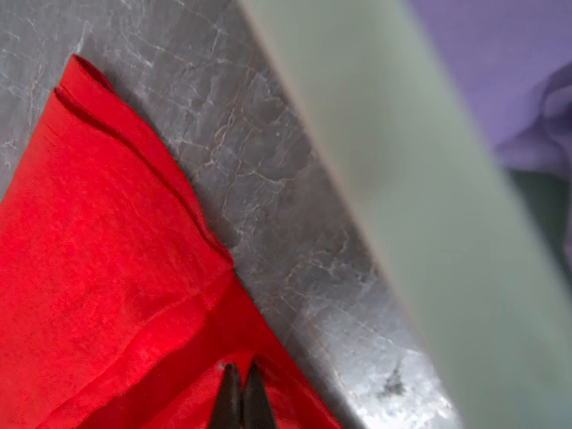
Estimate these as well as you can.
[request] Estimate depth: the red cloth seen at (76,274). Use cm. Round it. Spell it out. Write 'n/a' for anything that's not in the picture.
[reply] Thirteen centimetres
